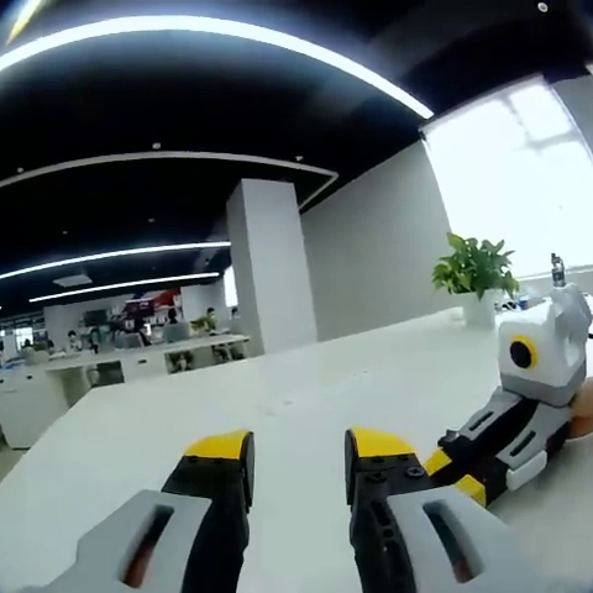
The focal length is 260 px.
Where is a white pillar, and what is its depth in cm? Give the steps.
Pixel: (263, 221)
Endpoints: (234, 269), (305, 259)
Size in pixels = sqrt((305 - 234)^2 + (269 - 259)^2) = 72 px
True size: about 87.9 cm
Depth = focal length * true size / size in pixels = 260 * 87.9 / 72 = 317.4 cm
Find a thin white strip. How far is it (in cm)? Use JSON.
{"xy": [206, 274], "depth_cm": 524.5}
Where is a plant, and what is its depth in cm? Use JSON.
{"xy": [478, 268], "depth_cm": 78.3}
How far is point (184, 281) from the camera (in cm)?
515.6
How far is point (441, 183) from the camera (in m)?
2.031
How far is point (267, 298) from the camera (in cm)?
288.8
